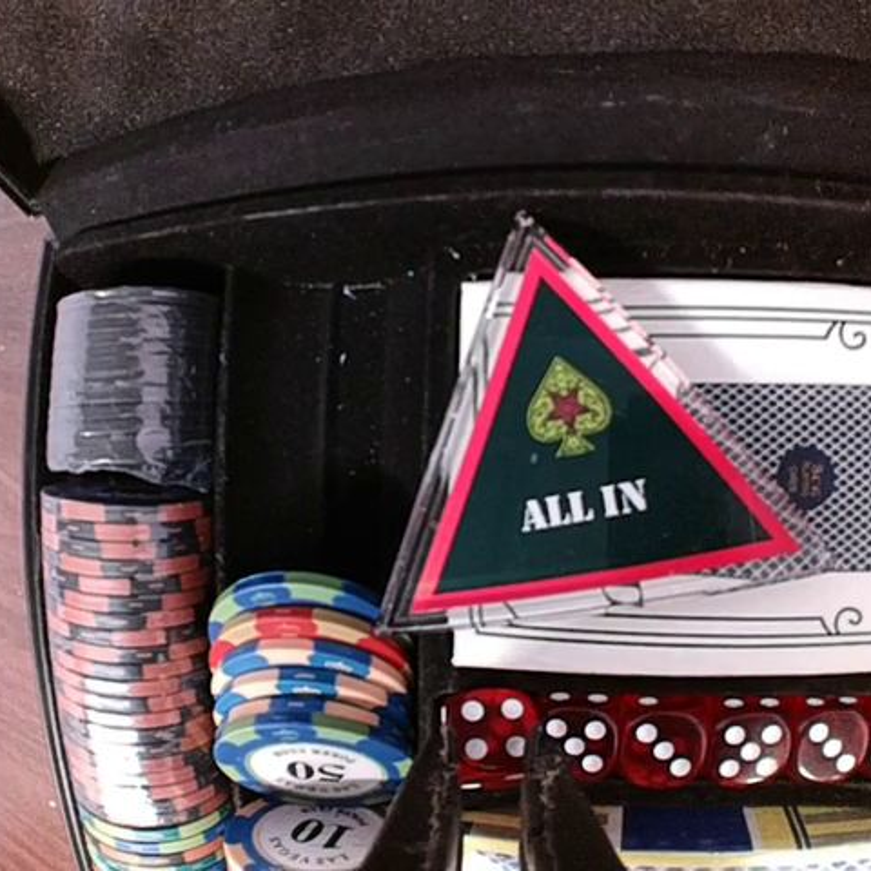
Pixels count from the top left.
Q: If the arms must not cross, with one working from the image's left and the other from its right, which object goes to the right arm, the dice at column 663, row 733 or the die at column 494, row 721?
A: the dice
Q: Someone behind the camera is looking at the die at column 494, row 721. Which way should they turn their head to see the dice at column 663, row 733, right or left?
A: right
